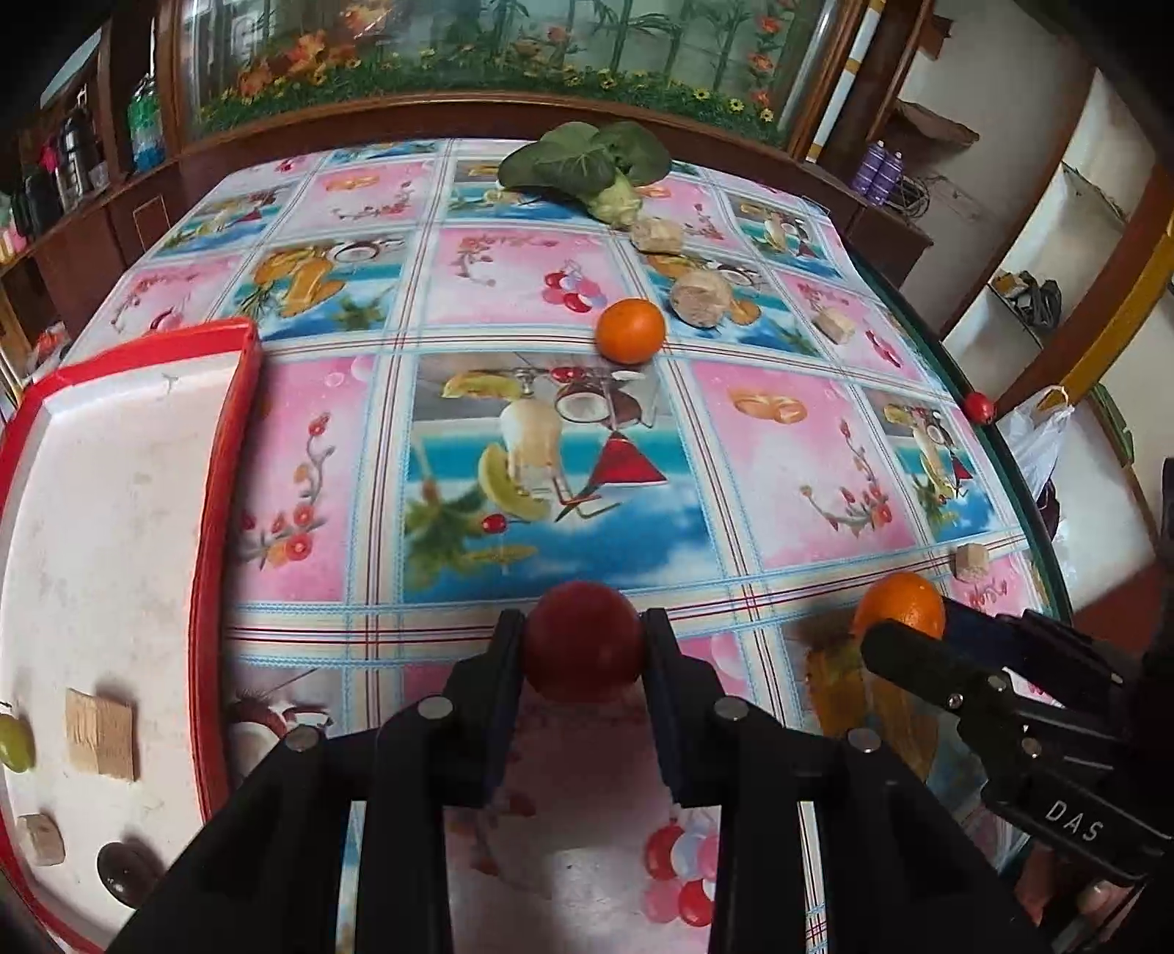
To grasp the red round fruit at 584,637, the gripper must open about 1.1 in.
Between the leafy green vegetable at 588,169 and the red round fruit at 584,637, the object deeper in the scene is the leafy green vegetable.
